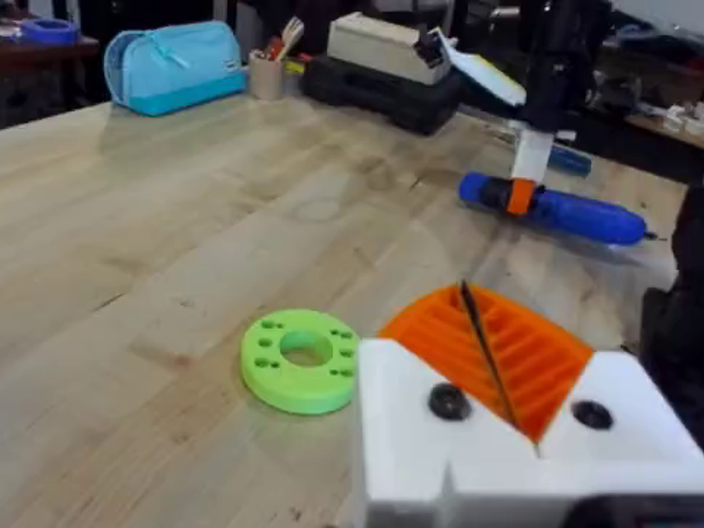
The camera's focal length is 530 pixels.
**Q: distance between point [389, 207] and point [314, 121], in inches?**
8.9

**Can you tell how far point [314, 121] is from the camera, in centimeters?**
73.3

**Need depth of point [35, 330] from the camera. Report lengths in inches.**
13.9

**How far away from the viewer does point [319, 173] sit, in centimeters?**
61.1

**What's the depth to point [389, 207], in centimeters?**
57.7

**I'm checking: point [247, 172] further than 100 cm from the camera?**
No.

